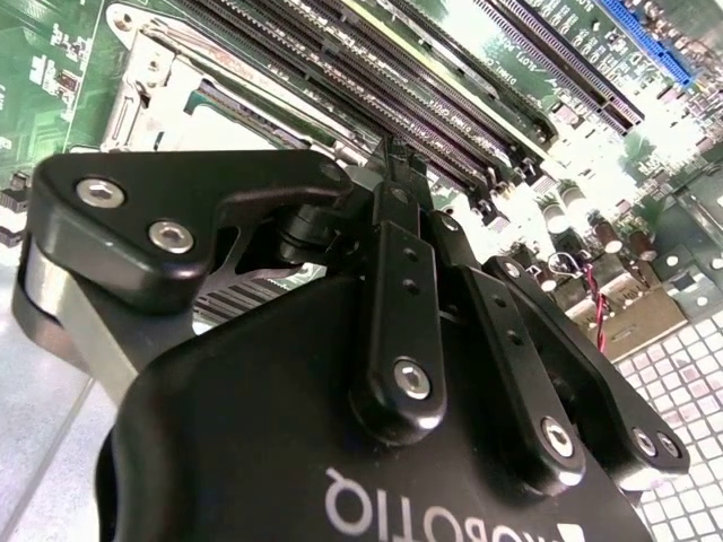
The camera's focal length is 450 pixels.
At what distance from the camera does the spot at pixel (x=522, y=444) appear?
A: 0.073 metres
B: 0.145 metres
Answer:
A
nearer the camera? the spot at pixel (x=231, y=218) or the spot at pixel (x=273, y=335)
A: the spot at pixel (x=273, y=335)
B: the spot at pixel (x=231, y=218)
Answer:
A
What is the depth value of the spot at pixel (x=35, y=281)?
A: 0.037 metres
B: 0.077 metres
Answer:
B
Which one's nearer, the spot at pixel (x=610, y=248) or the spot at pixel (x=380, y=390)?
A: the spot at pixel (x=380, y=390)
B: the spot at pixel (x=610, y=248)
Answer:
A
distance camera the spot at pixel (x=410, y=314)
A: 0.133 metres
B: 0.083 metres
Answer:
B
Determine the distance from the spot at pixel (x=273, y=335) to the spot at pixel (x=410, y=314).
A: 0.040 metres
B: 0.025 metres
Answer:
B
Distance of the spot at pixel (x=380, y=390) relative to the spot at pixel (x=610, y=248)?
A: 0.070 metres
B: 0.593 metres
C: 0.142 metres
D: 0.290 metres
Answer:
C
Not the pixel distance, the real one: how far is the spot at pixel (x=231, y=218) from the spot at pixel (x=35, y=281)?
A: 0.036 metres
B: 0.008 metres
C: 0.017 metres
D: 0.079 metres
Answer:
A
